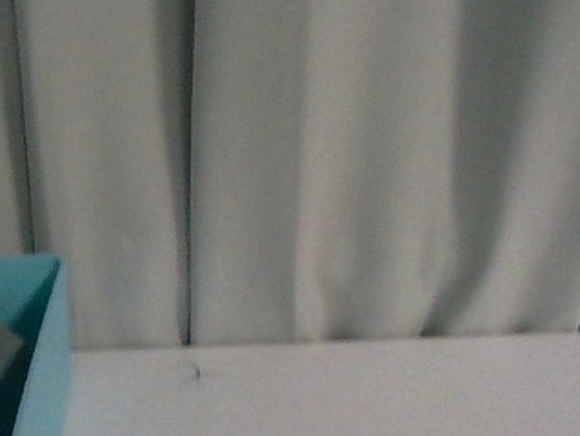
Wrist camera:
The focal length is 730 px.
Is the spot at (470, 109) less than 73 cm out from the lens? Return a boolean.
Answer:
true
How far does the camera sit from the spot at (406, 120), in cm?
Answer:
54.3 cm
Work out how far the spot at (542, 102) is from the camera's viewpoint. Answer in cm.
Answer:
53.9 cm
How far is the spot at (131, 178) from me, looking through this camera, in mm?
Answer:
522 mm
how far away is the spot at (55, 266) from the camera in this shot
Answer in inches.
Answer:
20.4 in
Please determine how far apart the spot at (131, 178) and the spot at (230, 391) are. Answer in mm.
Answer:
181 mm
